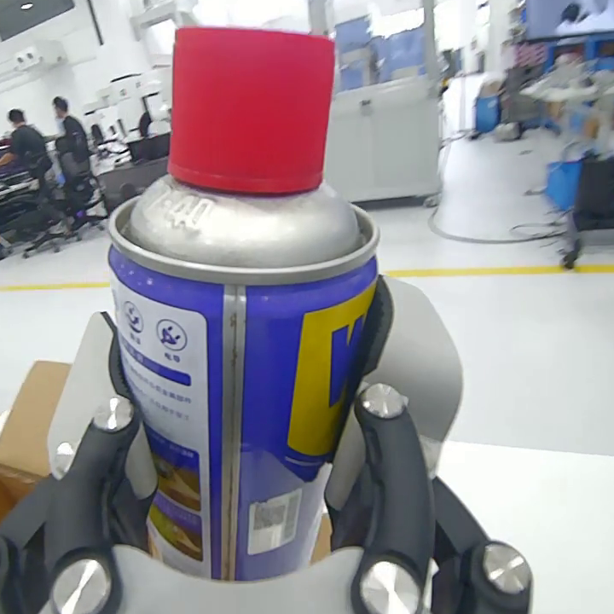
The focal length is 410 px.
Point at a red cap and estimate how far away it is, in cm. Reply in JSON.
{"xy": [250, 92], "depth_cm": 7.4}
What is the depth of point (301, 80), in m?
0.075
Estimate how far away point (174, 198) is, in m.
0.085
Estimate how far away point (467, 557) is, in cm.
7.2
